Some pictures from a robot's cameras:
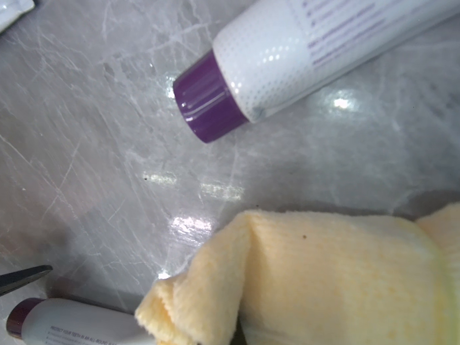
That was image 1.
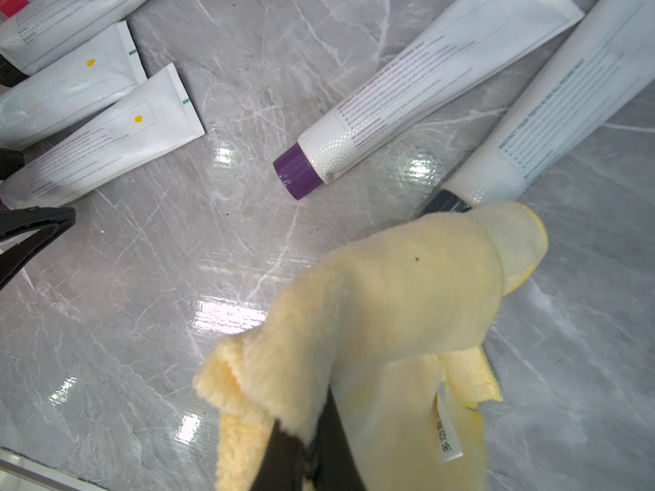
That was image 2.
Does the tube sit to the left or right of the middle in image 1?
left
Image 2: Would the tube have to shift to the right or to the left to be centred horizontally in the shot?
left
